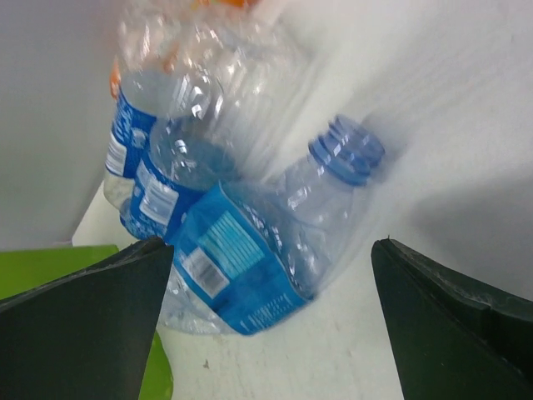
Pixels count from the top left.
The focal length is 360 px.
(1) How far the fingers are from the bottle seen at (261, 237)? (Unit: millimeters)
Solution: I estimate 65 millimeters.
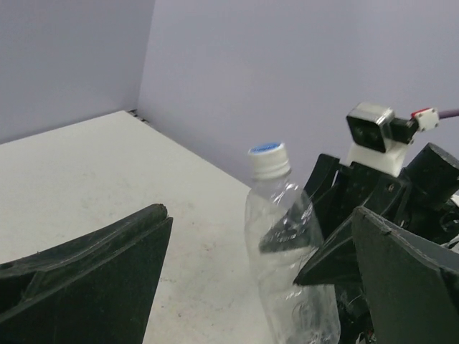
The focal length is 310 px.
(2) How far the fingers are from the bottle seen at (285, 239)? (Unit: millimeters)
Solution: I estimate 112 millimeters.
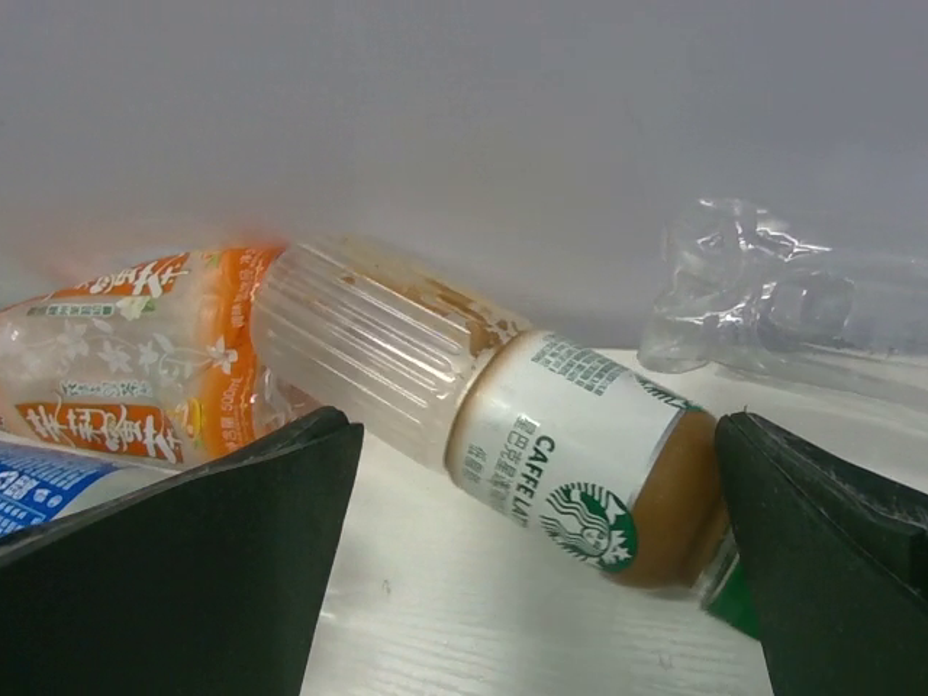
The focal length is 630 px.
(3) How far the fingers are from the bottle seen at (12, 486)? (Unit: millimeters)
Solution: I estimate 172 millimeters.
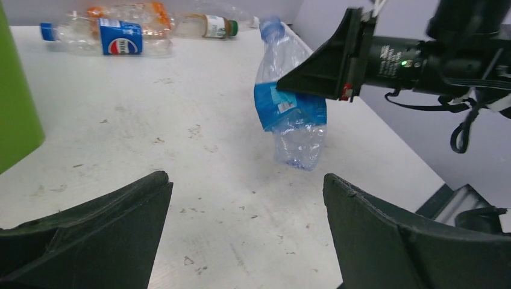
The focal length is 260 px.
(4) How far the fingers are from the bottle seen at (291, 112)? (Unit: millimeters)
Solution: I estimate 192 millimeters.
